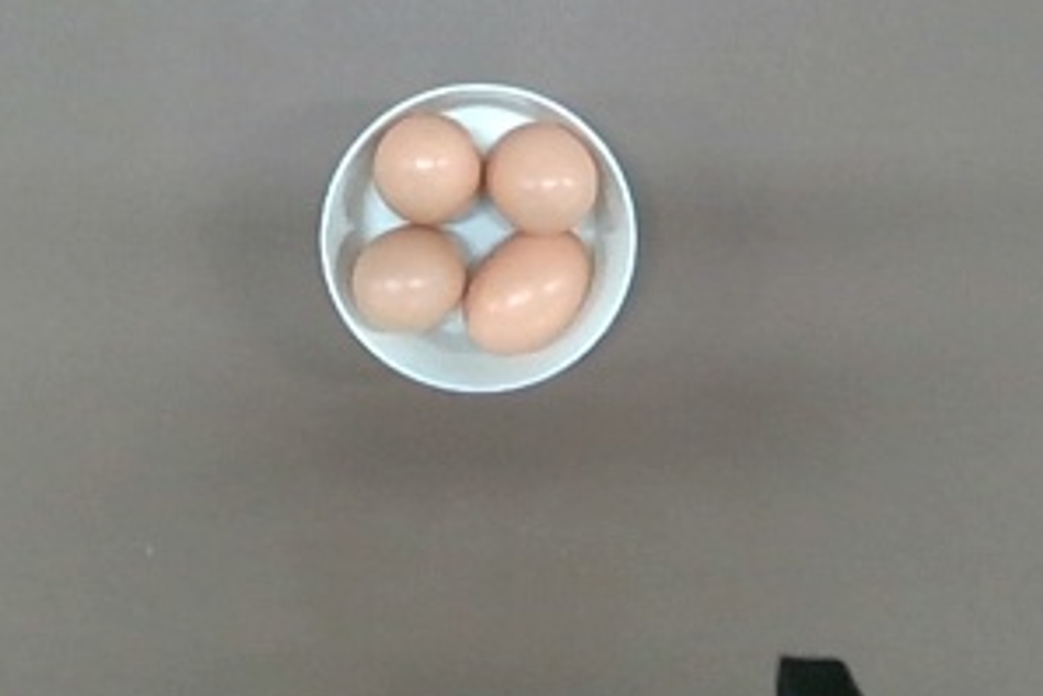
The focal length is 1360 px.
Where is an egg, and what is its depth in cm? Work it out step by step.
Position in the image: (526, 292)
Opposite edges: (467, 293), (586, 293)
Size in the image = 586 − 467 = 119 px
True size ≈ 4.4 cm
Distance = focal length × true size ÷ size in the image = 1360 × 4.4 ÷ 119 = 50.3 cm
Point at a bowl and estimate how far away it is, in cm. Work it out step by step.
Position in the image: (442, 358)
Opposite edges: (320, 239), (635, 239)
Size in the image = 635 − 320 = 315 px
True size ≈ 12.0 cm
Distance = focal length × true size ÷ size in the image = 1360 × 12.0 ÷ 315 = 51.8 cm
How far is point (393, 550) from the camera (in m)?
0.58
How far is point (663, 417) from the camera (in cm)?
57.0
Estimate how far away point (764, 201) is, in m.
0.56
